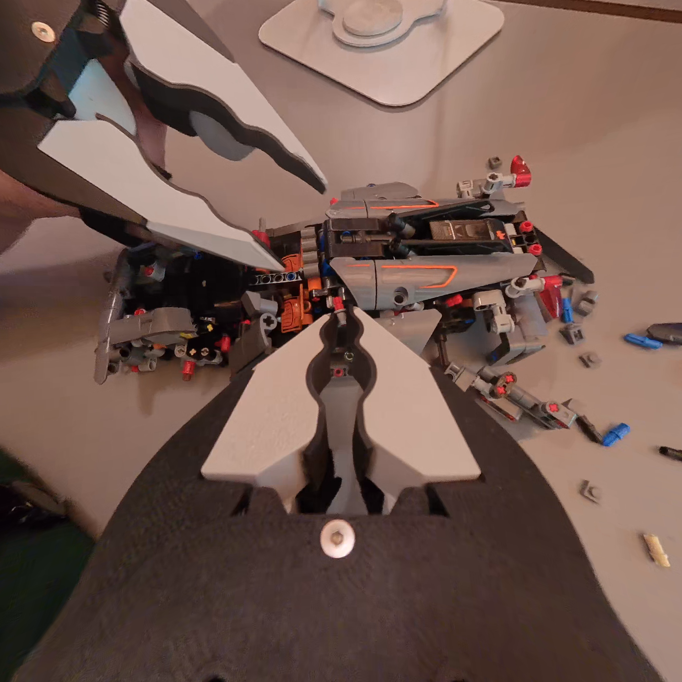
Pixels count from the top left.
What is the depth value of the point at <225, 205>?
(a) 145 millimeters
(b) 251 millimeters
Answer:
b
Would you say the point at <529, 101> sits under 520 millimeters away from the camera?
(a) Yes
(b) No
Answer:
a
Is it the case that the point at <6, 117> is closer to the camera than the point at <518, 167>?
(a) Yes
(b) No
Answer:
a
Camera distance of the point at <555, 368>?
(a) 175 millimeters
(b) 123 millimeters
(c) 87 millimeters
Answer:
a
